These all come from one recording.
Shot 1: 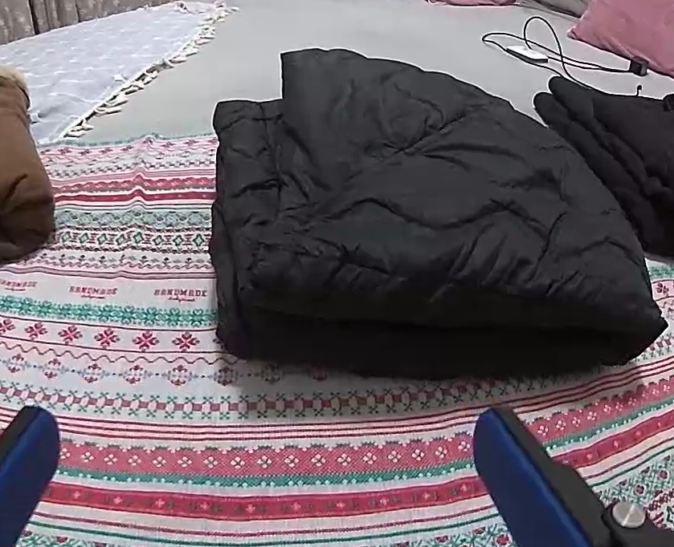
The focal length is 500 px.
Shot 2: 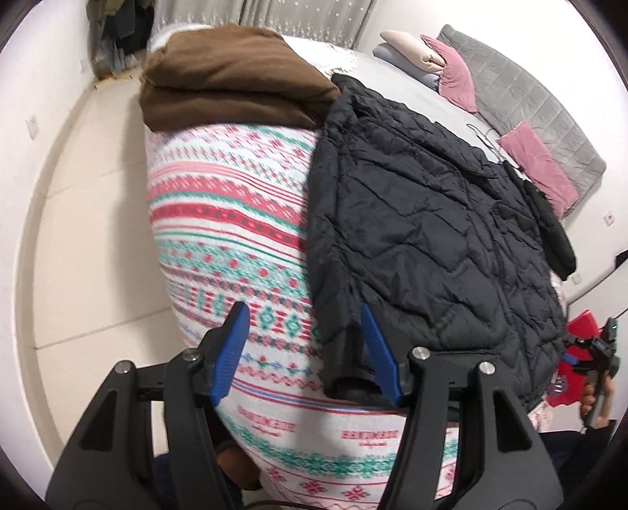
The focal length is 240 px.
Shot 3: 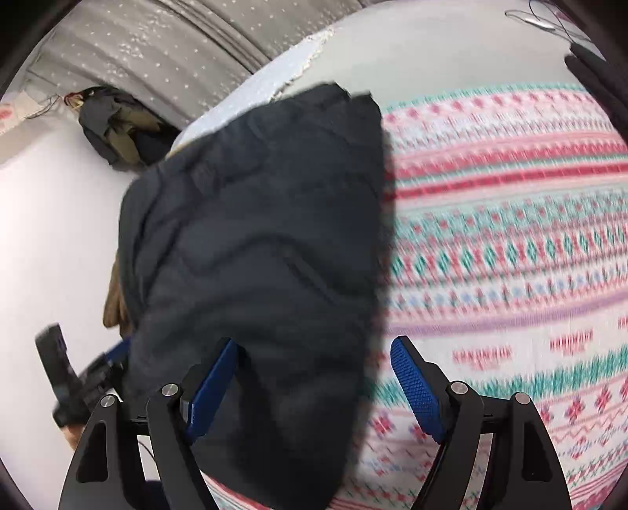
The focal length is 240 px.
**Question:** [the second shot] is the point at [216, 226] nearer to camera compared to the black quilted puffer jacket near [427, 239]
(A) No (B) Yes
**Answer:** B

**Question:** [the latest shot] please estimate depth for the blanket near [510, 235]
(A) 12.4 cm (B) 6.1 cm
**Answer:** A

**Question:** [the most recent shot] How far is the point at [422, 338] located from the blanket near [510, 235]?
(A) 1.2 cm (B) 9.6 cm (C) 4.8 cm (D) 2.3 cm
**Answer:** B

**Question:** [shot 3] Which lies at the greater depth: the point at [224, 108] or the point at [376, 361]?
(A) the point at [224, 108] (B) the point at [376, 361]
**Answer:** A

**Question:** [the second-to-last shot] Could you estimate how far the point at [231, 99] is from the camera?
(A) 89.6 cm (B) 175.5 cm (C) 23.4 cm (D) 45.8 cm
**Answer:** C

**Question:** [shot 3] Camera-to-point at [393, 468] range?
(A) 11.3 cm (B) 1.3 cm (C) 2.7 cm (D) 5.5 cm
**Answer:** A

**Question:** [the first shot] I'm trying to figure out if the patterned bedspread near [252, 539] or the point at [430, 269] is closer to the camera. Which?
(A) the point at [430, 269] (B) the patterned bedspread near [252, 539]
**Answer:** B

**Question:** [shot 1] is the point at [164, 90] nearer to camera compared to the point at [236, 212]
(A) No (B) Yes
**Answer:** A

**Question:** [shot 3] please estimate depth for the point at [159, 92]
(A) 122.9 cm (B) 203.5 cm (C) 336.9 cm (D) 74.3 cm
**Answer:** A

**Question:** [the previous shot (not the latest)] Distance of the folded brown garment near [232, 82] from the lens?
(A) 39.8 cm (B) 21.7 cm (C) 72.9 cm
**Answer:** B

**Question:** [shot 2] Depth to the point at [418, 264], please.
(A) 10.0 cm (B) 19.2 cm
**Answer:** B

